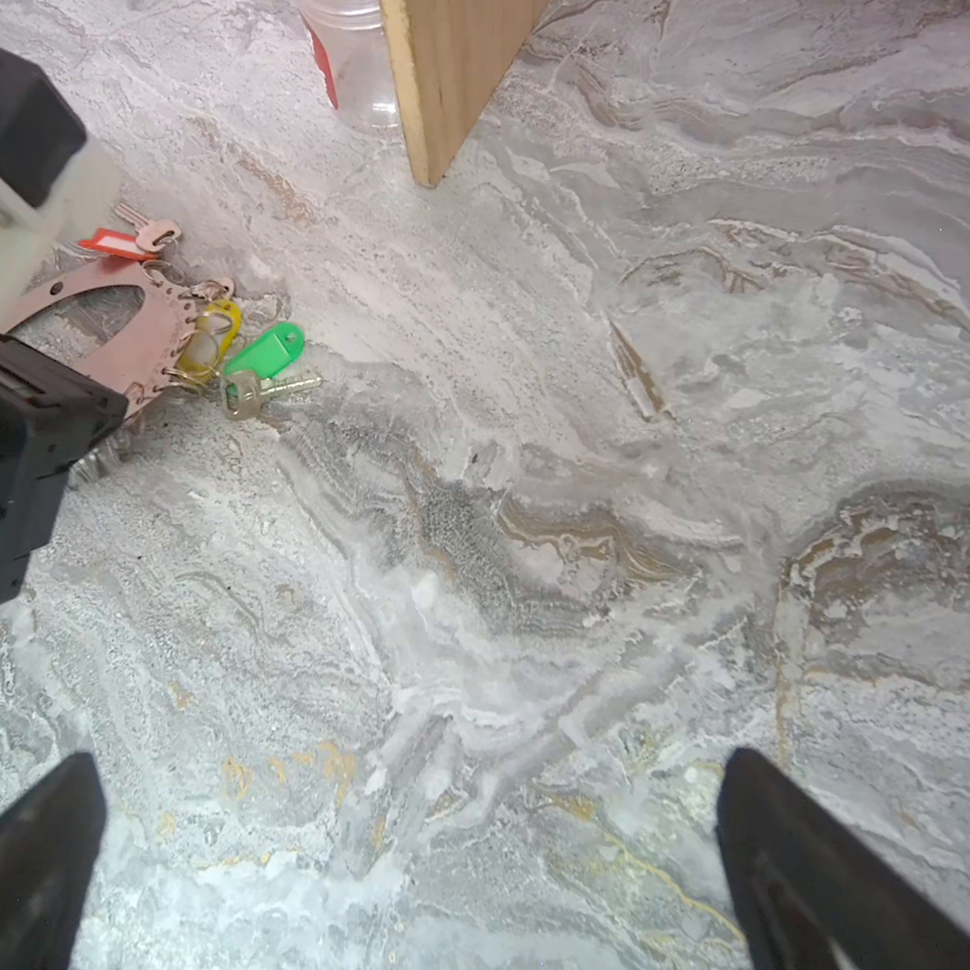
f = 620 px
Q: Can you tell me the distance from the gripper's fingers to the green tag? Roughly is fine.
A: 27 cm
